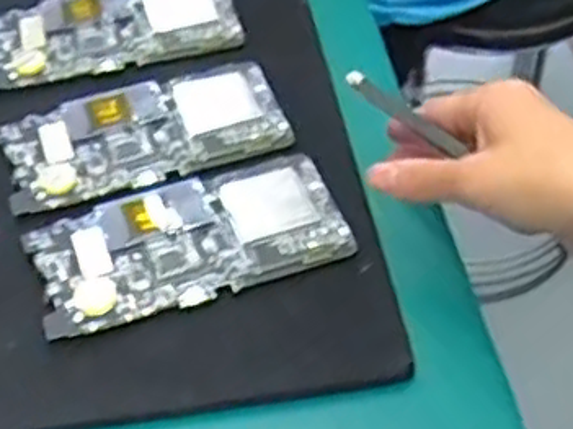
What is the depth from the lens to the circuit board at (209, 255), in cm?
47.2
